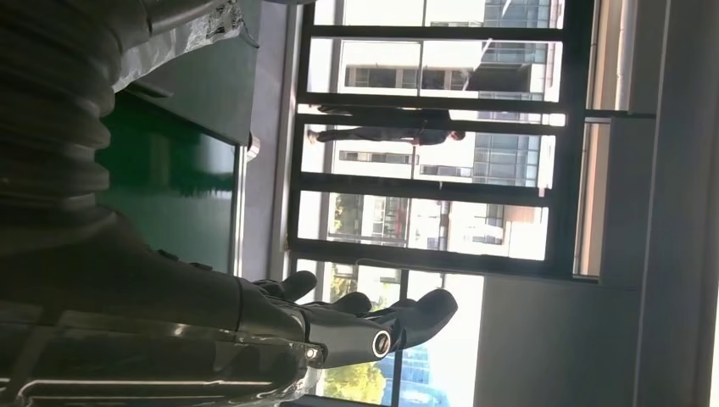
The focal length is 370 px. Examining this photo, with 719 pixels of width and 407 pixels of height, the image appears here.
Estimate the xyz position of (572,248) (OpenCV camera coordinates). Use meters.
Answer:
(1.493, 0.277, 2.525)

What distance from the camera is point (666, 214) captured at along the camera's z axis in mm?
2175

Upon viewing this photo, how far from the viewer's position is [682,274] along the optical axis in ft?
6.972

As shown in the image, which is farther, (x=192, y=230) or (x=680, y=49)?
(x=680, y=49)

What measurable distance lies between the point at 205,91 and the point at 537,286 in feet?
8.429

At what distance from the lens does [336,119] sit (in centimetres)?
295.8

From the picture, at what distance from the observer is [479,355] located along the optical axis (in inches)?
102.49

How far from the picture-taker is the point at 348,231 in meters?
2.927

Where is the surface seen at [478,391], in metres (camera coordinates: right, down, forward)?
(0.859, 1.308, 2.589)

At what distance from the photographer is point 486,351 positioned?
2.590 m

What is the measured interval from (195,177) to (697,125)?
2.818 metres

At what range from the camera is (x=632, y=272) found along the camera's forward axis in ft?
7.684

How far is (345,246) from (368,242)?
0.186 metres

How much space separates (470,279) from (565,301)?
0.632 m

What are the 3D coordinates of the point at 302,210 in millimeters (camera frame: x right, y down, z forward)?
(-445, 19, 2905)

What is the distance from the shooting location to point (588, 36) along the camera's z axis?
8.382ft

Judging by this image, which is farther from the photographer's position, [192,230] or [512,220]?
[512,220]

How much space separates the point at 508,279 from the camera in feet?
8.473

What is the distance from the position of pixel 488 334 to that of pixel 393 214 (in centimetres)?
110.3

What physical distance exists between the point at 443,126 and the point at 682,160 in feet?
4.840
